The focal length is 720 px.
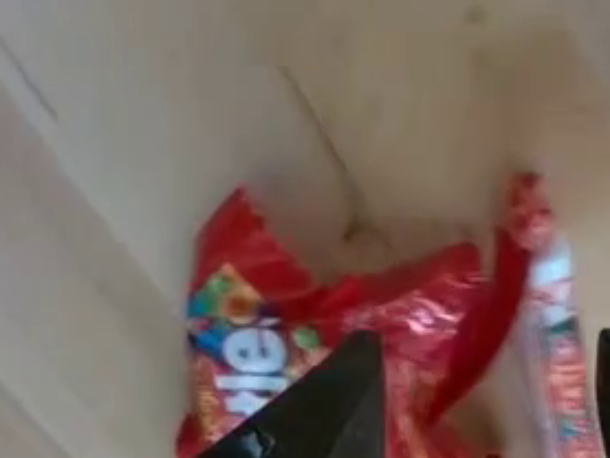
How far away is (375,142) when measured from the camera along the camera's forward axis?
0.124 meters

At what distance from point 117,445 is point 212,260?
63mm

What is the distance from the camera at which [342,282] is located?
0.410ft

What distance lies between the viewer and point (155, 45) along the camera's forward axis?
0.414 ft

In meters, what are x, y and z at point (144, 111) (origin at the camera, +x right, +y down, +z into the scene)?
(-0.027, -0.020, 0.132)

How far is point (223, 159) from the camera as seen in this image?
13.2 centimetres

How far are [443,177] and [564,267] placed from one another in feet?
0.090

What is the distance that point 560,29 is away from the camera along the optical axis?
10.9cm

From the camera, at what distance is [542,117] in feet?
0.379

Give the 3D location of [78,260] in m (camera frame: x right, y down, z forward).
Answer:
(-0.042, 0.006, 0.147)

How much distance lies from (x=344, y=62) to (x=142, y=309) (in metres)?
0.065

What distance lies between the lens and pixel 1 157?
142mm

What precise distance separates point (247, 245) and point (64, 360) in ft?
0.187

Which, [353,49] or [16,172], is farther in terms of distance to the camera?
[16,172]

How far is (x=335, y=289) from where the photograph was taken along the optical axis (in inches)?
4.86

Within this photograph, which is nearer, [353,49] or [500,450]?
[353,49]

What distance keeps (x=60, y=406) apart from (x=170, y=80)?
7.8cm

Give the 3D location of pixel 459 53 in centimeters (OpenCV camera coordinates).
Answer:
(2.5, -2.9, 11.5)

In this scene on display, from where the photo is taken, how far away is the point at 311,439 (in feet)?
0.232

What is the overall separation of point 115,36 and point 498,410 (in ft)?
0.324
